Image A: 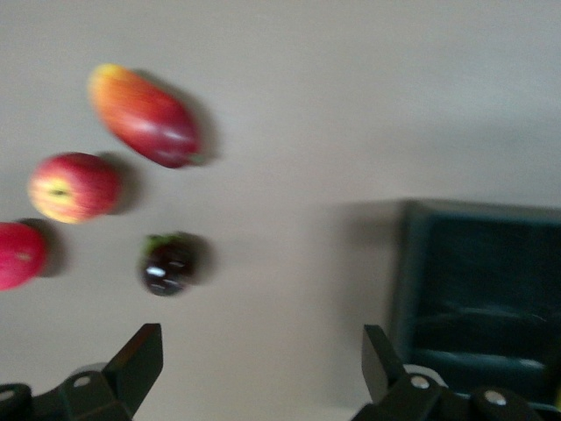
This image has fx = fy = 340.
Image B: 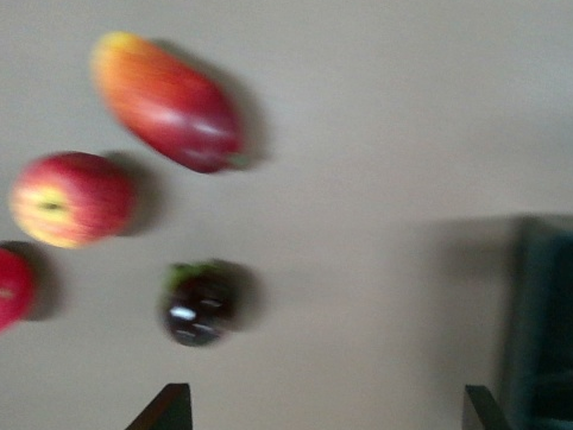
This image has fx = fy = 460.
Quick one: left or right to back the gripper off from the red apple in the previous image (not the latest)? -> right
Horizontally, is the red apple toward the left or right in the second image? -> left
